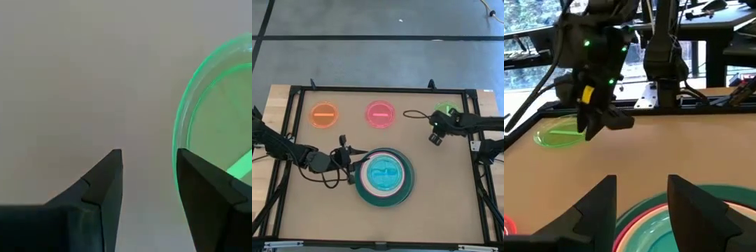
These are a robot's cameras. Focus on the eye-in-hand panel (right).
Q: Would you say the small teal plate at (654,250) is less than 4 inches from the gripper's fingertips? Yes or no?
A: no
